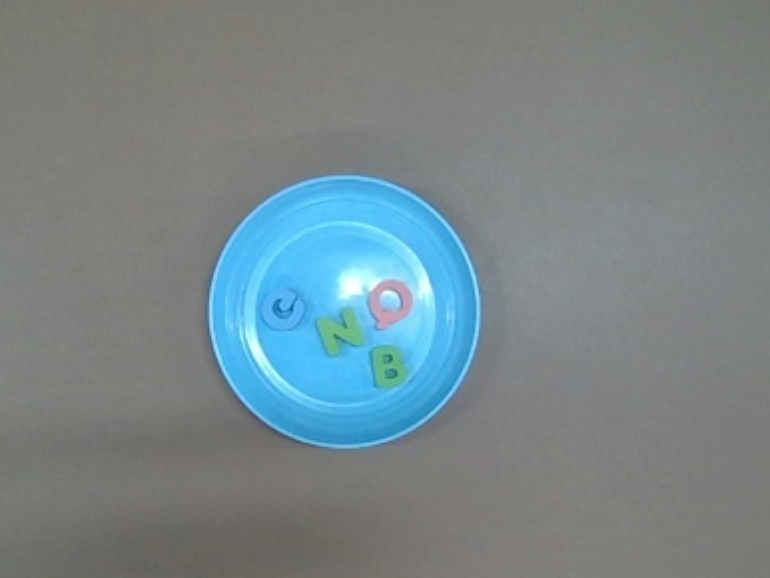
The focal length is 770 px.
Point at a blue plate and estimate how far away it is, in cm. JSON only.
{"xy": [346, 293], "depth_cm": 57.7}
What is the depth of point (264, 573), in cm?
60.7
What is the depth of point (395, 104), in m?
0.568
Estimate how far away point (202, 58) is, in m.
0.569
